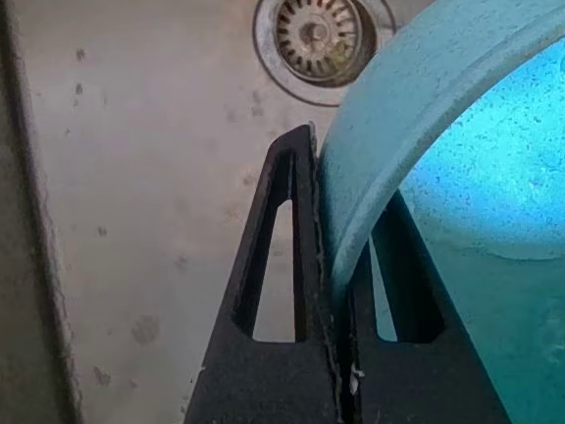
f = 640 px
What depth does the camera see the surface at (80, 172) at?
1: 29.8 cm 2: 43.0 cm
2
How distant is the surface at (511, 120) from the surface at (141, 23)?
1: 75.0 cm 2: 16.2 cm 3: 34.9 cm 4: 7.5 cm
3
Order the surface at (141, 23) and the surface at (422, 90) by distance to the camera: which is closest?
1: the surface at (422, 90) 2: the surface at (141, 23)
1
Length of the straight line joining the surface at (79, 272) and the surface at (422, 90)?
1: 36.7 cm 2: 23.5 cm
1
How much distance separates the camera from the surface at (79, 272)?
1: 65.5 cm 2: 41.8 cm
2
